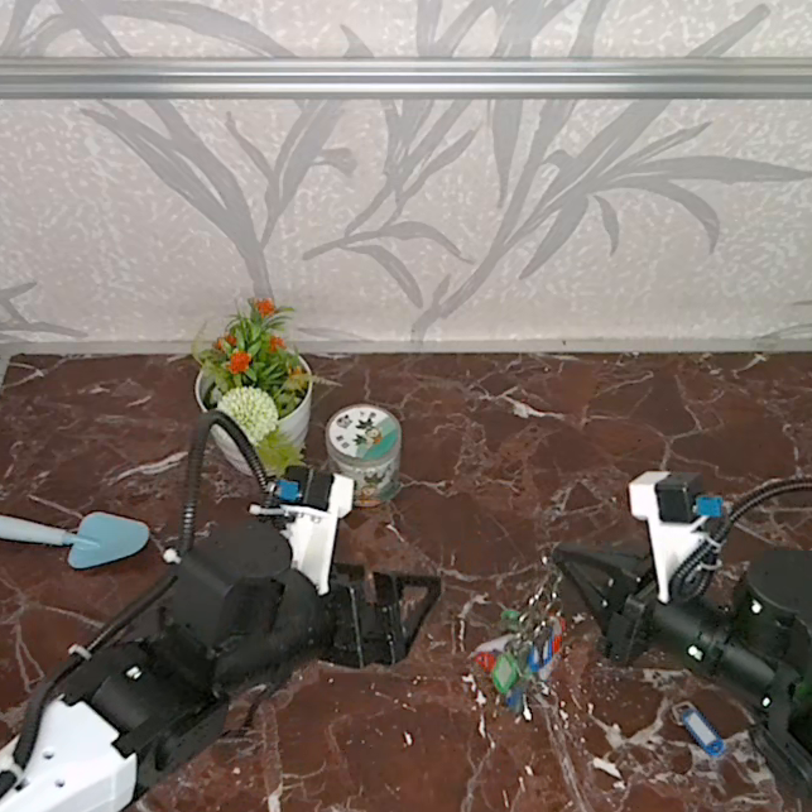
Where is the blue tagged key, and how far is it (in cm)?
(692, 721), 91.1 cm
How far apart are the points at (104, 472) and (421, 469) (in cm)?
38.1
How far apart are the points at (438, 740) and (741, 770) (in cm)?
28.7
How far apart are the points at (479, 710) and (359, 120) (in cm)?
64.5
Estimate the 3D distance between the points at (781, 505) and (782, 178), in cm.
38.6
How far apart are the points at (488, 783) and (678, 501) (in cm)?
37.1
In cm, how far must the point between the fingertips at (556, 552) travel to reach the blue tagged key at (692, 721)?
27.5
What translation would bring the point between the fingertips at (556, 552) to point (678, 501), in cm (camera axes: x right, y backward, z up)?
6.7, 11.3, 5.1
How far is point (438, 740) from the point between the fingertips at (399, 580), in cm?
22.5
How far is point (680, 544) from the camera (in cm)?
68.5
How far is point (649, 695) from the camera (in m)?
0.93
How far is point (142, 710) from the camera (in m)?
0.56
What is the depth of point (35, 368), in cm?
122.8
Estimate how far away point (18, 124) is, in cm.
103.3
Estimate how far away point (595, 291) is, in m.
1.23
